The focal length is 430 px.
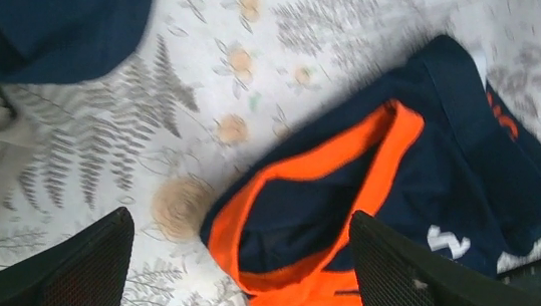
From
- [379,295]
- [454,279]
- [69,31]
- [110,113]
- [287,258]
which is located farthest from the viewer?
[287,258]

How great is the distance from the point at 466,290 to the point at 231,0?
8.94 inches

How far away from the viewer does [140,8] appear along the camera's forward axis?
0.789ft

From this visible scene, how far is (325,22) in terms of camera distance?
0.284 m

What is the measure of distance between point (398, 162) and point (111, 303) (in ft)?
0.658

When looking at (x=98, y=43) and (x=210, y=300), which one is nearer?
(x=98, y=43)

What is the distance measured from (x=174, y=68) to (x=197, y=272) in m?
0.128

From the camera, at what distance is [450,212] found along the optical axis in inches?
11.44

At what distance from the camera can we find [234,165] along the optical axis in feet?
0.899

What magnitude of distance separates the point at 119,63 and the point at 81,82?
0.025 m

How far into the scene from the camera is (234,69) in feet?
0.882

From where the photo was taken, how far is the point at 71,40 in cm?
22.8

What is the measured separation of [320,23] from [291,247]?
14.5 cm

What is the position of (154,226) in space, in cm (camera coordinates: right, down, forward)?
(-7.2, 4.5, 26.2)

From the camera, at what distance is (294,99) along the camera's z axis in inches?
11.10

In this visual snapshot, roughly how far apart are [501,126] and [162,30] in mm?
232

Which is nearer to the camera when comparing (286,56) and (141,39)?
(141,39)

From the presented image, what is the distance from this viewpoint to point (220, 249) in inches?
9.40

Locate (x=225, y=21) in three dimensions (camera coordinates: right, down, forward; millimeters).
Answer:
(-28, -80, 265)

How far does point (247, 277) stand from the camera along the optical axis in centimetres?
25.7

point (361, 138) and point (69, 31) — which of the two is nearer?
point (69, 31)

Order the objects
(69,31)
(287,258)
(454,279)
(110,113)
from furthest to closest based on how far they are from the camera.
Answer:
(287,258)
(110,113)
(69,31)
(454,279)

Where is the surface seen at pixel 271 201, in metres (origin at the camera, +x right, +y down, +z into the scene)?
(0.000, 0.029, 0.257)
